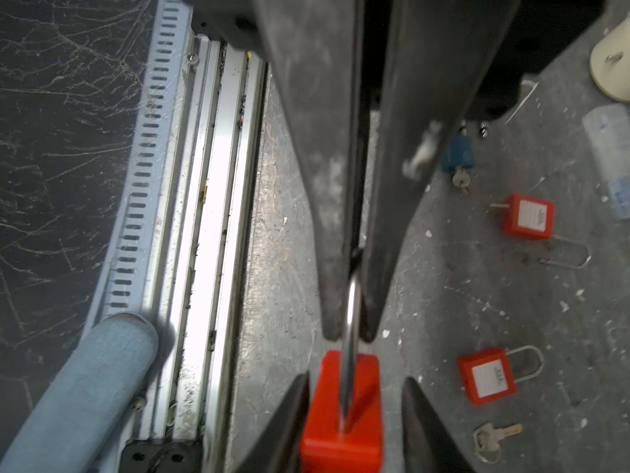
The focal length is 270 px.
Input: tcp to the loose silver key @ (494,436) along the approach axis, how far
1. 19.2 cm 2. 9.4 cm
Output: 2
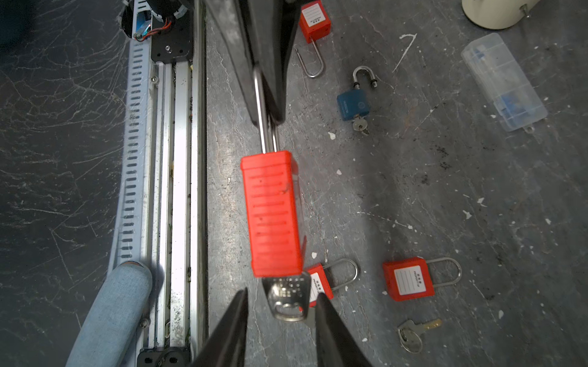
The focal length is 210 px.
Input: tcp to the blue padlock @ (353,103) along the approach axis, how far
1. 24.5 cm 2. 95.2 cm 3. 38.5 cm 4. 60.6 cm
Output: 1
